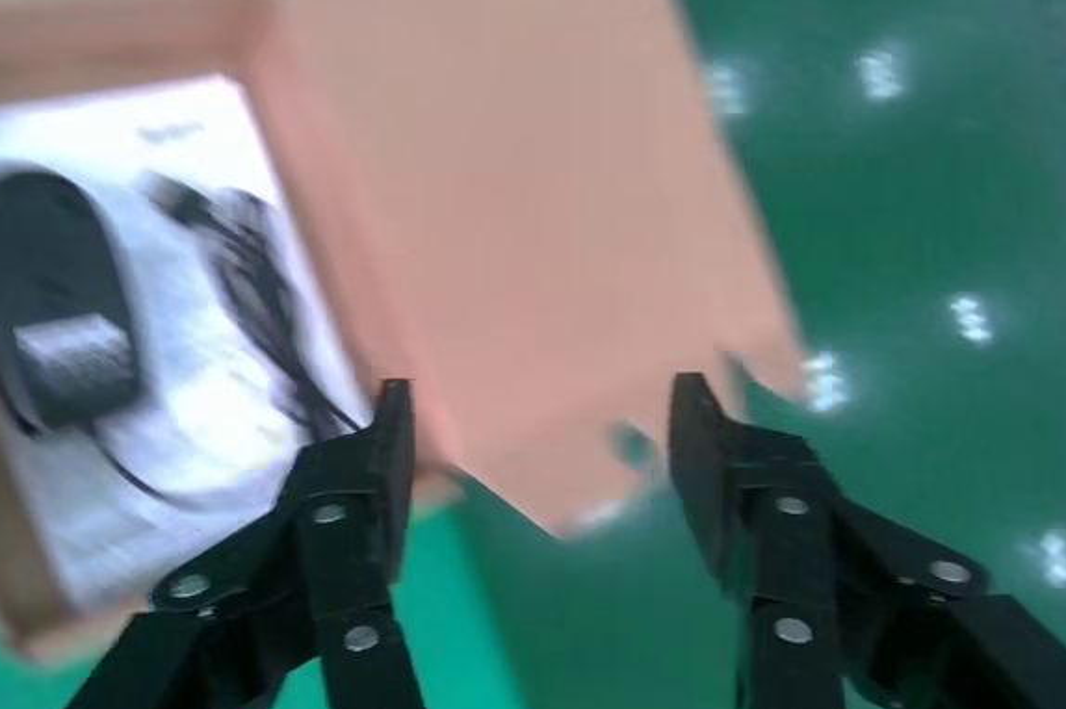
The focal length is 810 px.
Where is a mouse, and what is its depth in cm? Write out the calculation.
Location: (49, 314)
Edges: (8, 174), (84, 426)
Apparent size = sqrt((84 - 8)^2 + (426 - 174)^2) = 263 px
Real size ≈ 10.3 cm
Distance from the camera = focal length * real size / apparent size = 810 * 10.3 / 263 = 31.7 cm
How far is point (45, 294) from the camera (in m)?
0.318
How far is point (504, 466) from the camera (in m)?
0.379
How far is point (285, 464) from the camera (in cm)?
37.1
